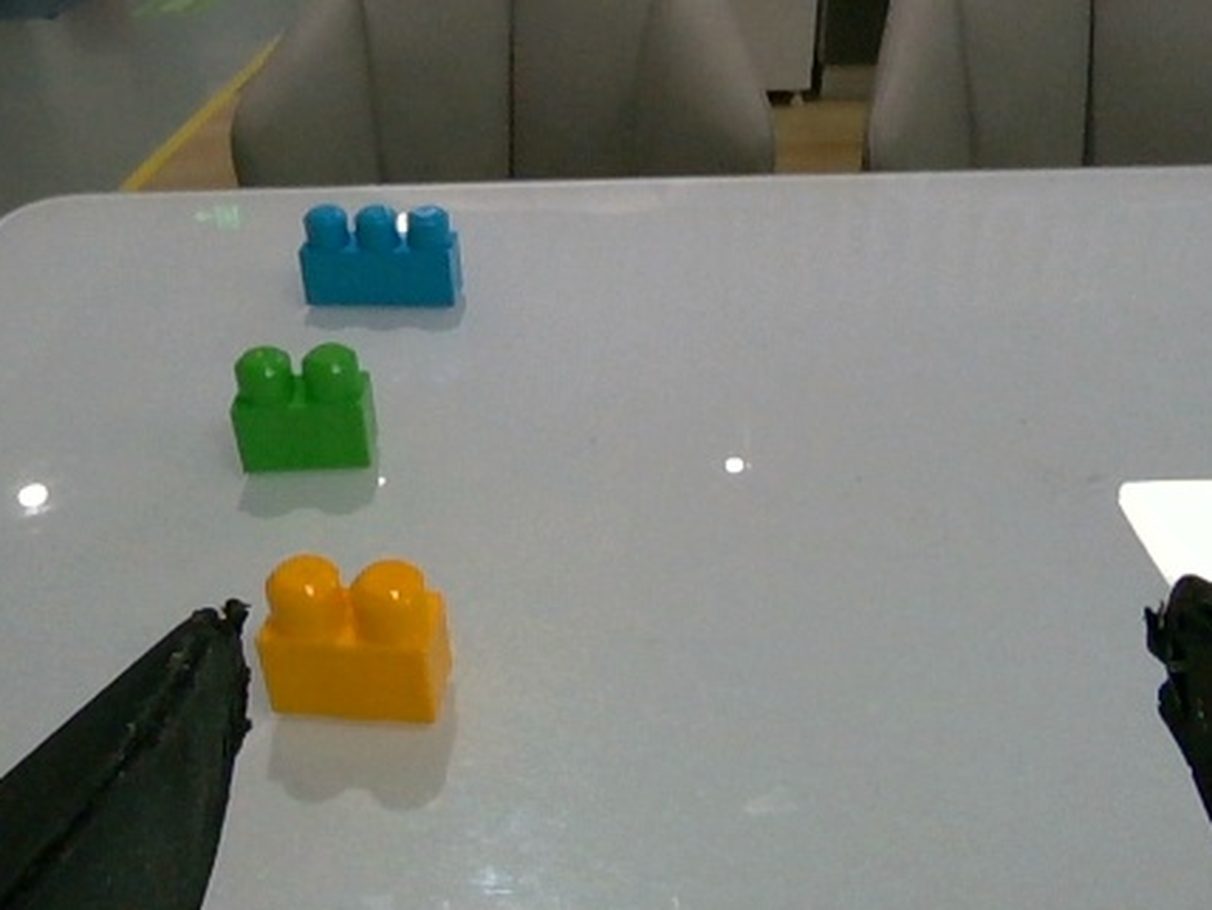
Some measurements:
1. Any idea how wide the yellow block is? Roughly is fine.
around 7 cm
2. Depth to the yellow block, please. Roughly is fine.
around 40 cm
